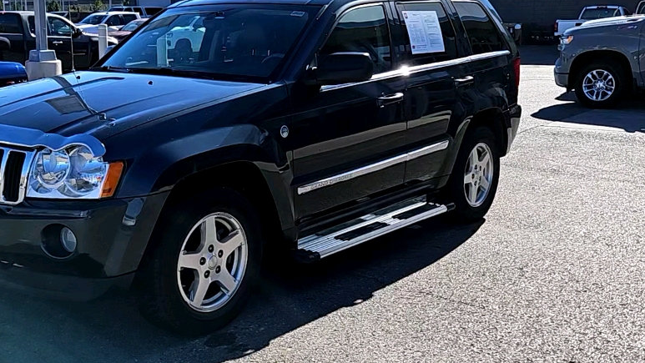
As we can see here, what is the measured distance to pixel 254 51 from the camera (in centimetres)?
462

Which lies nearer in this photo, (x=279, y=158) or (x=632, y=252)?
(x=279, y=158)

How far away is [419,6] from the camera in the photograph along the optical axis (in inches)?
219

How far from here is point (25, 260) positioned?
3.42 meters

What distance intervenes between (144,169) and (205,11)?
2.11 meters

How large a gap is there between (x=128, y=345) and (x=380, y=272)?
1.83m

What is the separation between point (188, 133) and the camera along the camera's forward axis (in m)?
3.63

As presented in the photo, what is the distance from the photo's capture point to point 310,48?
448 centimetres

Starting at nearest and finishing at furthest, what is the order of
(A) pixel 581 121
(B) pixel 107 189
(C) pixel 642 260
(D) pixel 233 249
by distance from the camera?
(B) pixel 107 189, (D) pixel 233 249, (C) pixel 642 260, (A) pixel 581 121

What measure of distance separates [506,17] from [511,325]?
31.9 metres

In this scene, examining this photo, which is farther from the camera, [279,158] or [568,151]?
[568,151]

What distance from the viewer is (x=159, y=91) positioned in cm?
410

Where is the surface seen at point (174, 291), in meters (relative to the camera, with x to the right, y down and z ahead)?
(-0.72, 0.54, 3.66)

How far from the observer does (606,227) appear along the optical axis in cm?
615

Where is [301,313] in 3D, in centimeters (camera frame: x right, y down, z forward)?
(-12, 73, 425)

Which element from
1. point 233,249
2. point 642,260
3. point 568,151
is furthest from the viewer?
point 568,151

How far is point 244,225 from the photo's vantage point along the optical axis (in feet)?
13.1

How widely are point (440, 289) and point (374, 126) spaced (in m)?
1.09

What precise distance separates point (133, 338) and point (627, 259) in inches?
134

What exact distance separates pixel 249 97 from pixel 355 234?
3.94 feet

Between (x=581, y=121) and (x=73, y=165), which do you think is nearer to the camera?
(x=73, y=165)

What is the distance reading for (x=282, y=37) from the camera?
4.62m

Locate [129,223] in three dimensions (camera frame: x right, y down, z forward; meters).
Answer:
(-0.88, 0.19, 3.38)
